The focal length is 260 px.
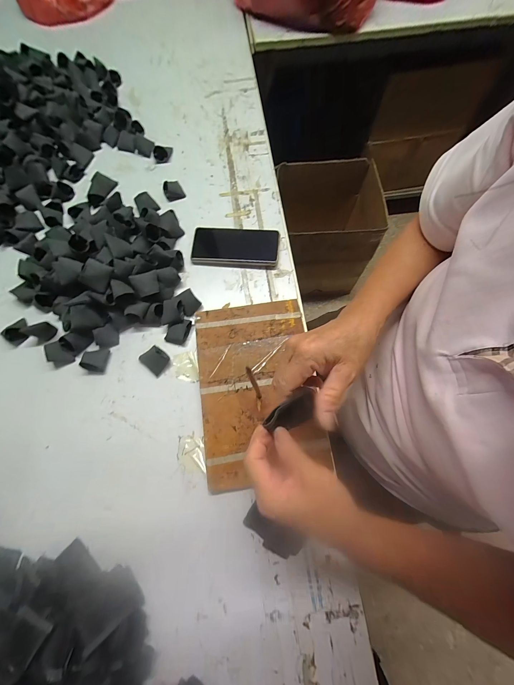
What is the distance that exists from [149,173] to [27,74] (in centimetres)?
41.2

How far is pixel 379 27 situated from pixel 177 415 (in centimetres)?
110.5

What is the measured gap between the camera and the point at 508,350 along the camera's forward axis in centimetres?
18.6

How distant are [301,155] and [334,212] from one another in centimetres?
33.8

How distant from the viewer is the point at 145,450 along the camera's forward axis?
388 millimetres

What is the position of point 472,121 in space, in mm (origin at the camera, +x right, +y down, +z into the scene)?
(842, -864, 1008)

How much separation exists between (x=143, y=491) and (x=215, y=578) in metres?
0.148

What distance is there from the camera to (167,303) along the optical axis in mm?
442

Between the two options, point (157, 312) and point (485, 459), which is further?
point (157, 312)

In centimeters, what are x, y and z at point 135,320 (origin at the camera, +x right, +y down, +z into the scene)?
(-20.7, -3.8, 44.1)

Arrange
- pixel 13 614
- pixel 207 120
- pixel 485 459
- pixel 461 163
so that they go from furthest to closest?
1. pixel 207 120
2. pixel 13 614
3. pixel 461 163
4. pixel 485 459

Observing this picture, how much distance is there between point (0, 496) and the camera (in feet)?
1.219

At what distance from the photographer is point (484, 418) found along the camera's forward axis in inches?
7.70

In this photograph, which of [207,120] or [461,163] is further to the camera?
[207,120]

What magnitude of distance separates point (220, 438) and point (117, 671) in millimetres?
258

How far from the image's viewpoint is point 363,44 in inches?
27.81

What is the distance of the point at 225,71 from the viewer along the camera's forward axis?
0.639 m

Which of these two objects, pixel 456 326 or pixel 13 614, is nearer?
pixel 456 326

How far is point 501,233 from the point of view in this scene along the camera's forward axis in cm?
18.9

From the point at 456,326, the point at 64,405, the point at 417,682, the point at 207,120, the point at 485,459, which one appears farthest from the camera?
the point at 417,682

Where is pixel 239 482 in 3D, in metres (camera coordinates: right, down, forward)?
(-0.024, 0.196, 0.359)

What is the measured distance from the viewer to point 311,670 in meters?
0.307

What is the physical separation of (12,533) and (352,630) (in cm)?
46.2
